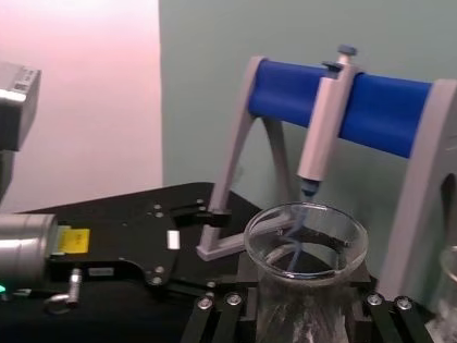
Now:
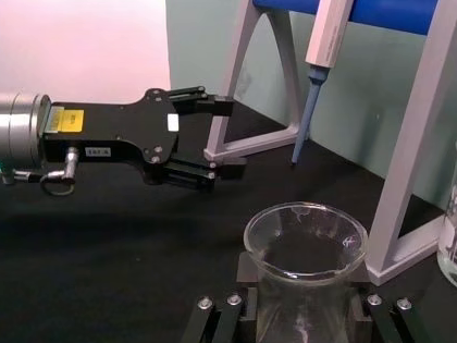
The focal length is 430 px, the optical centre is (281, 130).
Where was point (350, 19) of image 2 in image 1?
[340, 135]
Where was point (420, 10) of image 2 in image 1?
[402, 134]
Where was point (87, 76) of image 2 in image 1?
[81, 160]
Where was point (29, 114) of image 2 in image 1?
[39, 238]
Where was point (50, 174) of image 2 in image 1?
[54, 297]
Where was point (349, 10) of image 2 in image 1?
[339, 128]
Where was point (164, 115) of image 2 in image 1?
[165, 232]
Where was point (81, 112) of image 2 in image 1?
[86, 232]
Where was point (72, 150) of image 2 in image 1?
[76, 272]
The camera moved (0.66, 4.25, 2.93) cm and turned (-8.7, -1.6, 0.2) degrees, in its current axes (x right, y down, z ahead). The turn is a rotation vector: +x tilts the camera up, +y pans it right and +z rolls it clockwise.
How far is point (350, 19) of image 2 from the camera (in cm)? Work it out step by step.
Same point in image 1: (340, 135)
Lens distortion: small
Corrected for the turn = (340, 135) rotated by (8.7, 1.6, -0.2) degrees = (353, 69)
Shift in y = 69 - 19 = 50 px
Pixels from centre = 69 - 130 = -61 px
Depth = (focal length × move down - pixels from centre × move ahead) / shift = (430 × 4.25 - (-61) × 2.93) / 50 = (1827.5 - (-178.73)) / 50 = 2006.23 / 50 = 40.1 cm
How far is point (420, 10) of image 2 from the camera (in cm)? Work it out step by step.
Same point in image 1: (402, 134)
Lens distortion: small
Corrected for the turn = (402, 134) rotated by (8.7, 1.6, -0.2) degrees = (416, 68)
Shift in y = 68 - 10 = 58 px
Pixels from centre = 68 - 130 = -62 px
Depth = (focal length × move down - pixels from centre × move ahead) / shift = (430 × 4.25 - (-62) × 2.93) / 58 = (1827.5 - (-181.66)) / 58 = 2009.16 / 58 = 34.6 cm
